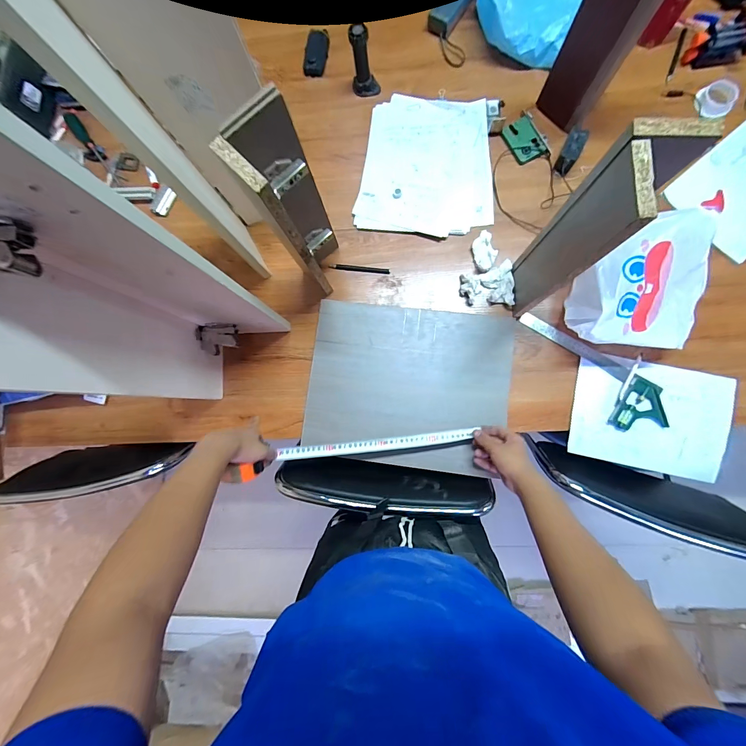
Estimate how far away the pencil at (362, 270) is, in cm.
76.9
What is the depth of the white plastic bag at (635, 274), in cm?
64.0
